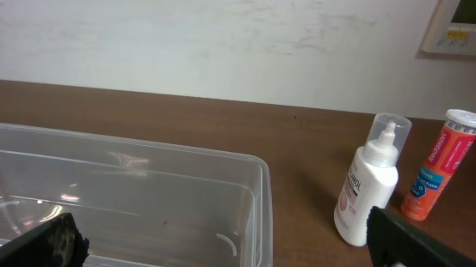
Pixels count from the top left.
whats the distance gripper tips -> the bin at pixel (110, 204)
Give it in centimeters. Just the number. 26.0
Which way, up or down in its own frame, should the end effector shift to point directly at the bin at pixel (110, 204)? down
